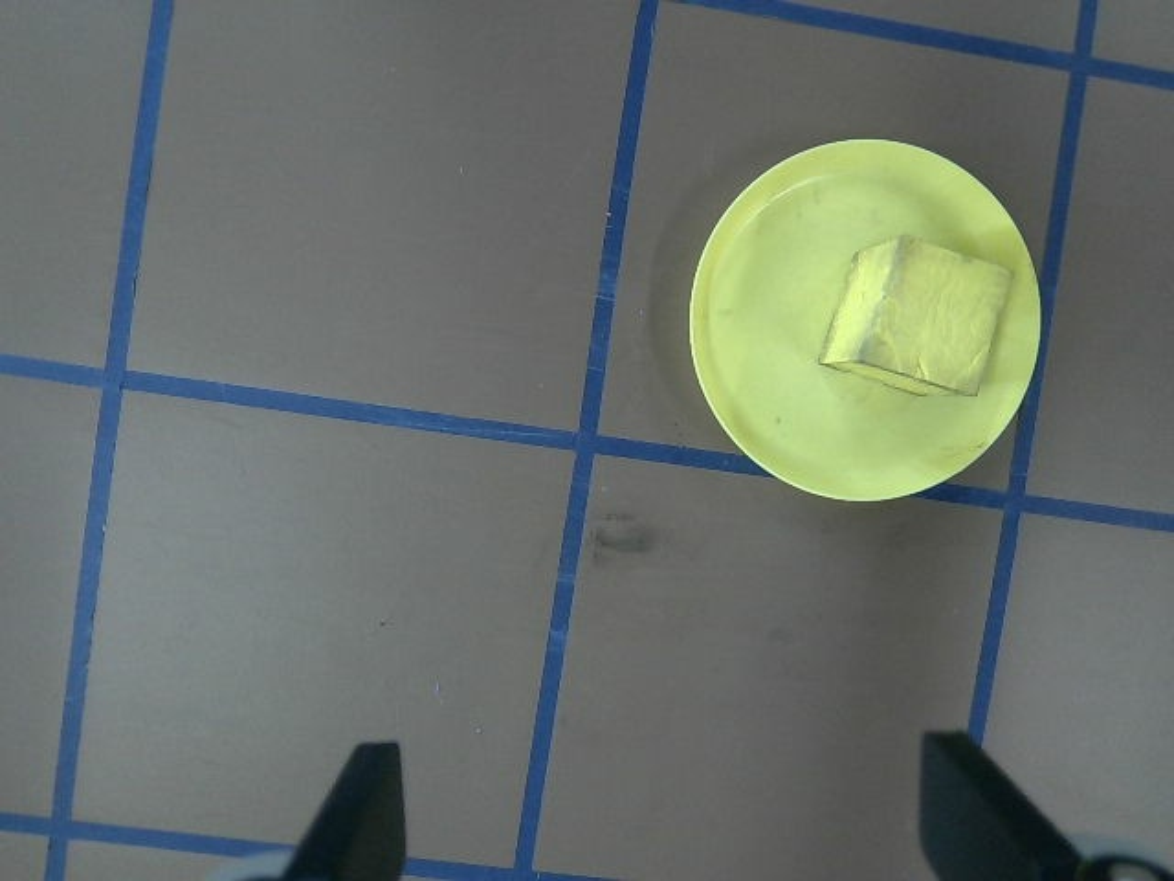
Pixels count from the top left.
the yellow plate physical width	0.185 m.
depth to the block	0.394 m.
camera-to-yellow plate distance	0.453 m.
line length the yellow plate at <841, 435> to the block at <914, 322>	0.081 m.
